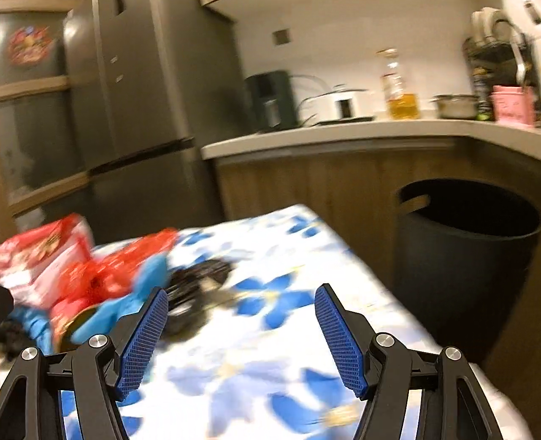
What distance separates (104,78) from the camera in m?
0.836

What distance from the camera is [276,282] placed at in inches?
12.24

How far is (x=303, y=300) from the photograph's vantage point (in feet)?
0.875

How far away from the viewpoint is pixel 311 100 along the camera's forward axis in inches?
42.99

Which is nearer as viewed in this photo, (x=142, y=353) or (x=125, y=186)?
(x=142, y=353)

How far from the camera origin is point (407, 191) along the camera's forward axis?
1.154 feet

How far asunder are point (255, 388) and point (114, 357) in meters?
0.140

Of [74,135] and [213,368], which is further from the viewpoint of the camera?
[74,135]

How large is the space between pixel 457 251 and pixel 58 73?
1.786 metres

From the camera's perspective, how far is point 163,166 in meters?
0.913

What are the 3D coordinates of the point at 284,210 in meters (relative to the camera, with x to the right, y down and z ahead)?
(0.032, -0.023, 0.587)

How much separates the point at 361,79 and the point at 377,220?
2.590 ft

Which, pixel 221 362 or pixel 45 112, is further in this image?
pixel 45 112

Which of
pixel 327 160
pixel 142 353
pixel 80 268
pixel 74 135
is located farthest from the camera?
pixel 74 135

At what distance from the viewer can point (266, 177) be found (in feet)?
3.107

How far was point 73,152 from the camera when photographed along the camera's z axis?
1.116m

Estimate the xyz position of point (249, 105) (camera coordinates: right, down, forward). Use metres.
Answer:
(-0.110, -0.655, 1.370)

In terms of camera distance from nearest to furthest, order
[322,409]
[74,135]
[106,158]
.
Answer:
[322,409] < [106,158] < [74,135]

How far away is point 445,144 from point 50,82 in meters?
1.828

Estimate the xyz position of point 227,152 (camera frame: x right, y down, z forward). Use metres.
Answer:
(-0.160, -0.256, 0.942)

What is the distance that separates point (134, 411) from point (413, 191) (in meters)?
0.445

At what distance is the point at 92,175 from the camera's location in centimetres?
110.2

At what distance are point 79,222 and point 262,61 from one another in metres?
1.387
